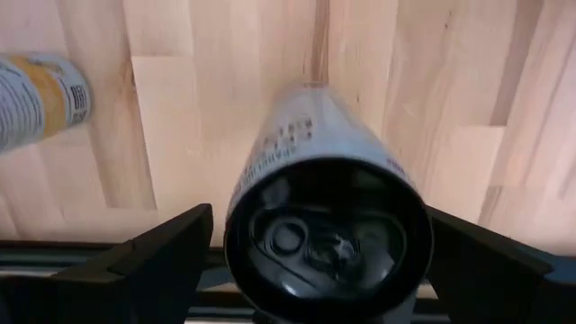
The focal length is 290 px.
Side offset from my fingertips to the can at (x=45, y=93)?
6.3 inches left
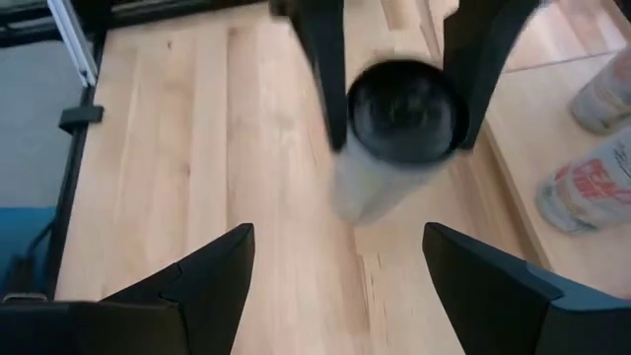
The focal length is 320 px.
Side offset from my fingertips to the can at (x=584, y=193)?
7.3 inches right
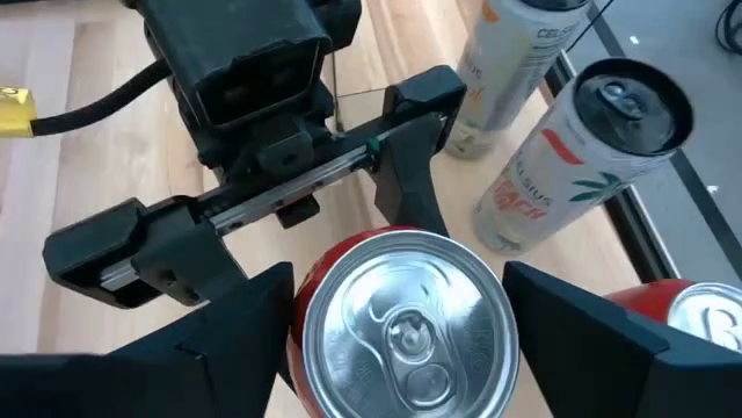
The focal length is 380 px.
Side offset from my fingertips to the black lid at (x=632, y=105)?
4.4 inches right
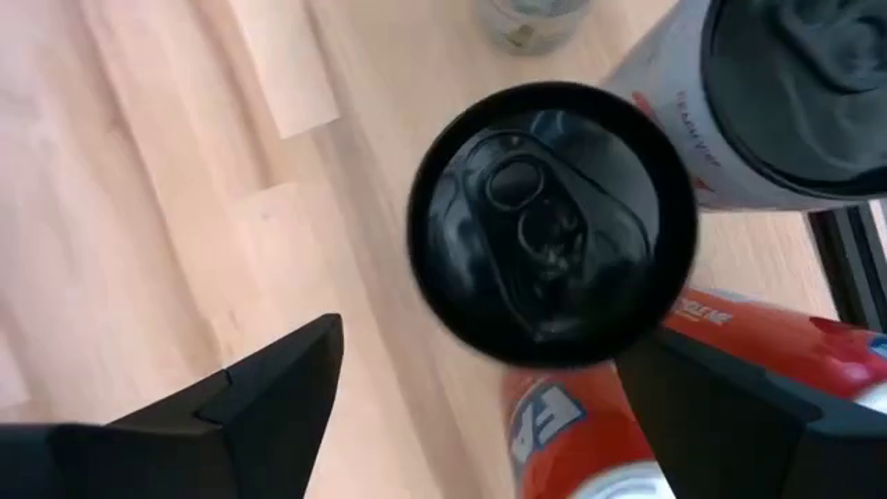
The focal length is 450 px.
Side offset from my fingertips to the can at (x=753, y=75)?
1.8 inches right
